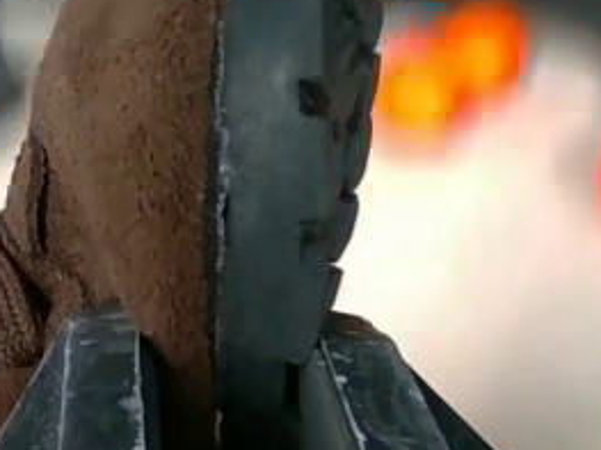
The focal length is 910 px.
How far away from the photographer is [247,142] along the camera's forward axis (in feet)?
0.281

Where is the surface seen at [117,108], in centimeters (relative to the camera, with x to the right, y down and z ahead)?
(-1.8, -1.2, 9.0)

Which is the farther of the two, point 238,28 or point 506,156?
point 506,156

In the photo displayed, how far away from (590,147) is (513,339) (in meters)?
0.092

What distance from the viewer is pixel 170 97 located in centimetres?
8.8

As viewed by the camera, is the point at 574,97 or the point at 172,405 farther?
the point at 574,97

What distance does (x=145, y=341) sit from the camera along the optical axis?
0.281ft

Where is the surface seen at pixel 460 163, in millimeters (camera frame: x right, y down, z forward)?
(61, -23, 368)

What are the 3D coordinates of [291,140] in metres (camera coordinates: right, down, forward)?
(-0.001, -0.008, 0.086)

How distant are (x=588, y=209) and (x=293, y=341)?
0.288 meters

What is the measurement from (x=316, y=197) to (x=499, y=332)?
250 mm

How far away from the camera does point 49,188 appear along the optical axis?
11.1 cm

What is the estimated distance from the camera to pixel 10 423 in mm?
72

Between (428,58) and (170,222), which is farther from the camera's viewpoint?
(428,58)

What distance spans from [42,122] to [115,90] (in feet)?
0.064

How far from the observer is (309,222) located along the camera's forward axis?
86 millimetres

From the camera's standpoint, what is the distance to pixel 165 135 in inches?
3.42

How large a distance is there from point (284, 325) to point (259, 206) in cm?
1.1

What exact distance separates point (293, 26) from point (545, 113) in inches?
12.16

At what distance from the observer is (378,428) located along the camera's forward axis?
75 millimetres

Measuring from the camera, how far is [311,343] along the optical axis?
0.281ft
